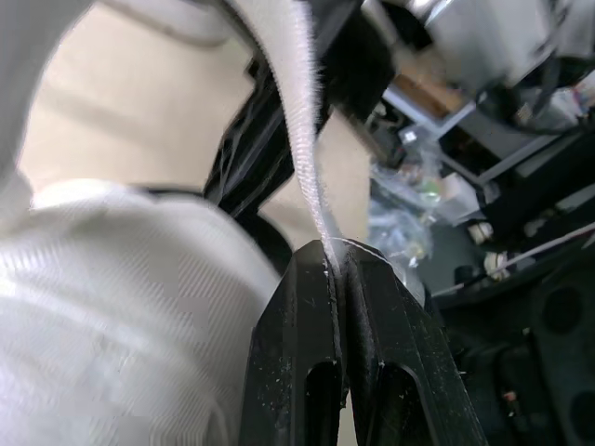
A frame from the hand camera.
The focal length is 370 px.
Is the spot at pixel (x=220, y=150) nearer than 8.6 cm to the camera or not? (yes/no) No.
Is the spot at pixel (x=236, y=221) more than 9 cm from where the picture was taken? (yes/no) Yes.
From the camera, how far is the spot at pixel (x=63, y=357)? 7.1 cm.
I'd like the distance from the camera to the spot at pixel (x=167, y=355). 7.6 cm.
Estimate depth: the spot at pixel (x=212, y=231). 10.2 cm.
If I'm looking through this camera, how far away is the spot at pixel (x=343, y=85)? 13.7 cm.
Quick one: depth of the spot at pixel (x=469, y=382)? 27.8 cm.
